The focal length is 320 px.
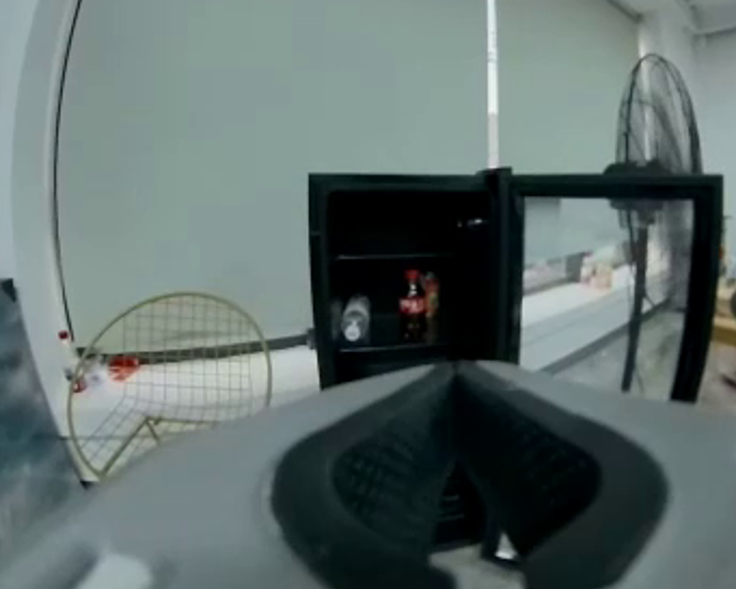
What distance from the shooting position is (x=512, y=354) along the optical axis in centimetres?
61.9

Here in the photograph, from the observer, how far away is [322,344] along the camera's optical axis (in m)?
0.677

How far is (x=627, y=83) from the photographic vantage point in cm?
152.1

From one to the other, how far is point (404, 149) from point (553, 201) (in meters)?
0.853

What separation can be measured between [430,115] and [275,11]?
75.1 cm

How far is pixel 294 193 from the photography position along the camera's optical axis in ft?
3.801

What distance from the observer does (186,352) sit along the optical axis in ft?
4.000

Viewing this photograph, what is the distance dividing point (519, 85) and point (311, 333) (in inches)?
60.48

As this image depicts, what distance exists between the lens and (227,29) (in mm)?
896

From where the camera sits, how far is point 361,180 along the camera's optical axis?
596mm

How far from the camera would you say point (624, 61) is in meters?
1.461

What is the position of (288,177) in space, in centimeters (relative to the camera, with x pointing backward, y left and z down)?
(-113.4, 30.1, -40.7)

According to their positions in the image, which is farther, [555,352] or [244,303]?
[244,303]

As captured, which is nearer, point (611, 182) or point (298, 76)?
point (611, 182)

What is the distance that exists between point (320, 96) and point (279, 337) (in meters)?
0.929

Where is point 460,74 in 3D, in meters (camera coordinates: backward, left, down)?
(-1.185, -0.387, -0.978)

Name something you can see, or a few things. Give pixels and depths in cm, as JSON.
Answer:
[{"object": "soda bottle", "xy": [411, 303], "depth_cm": 76.0}]
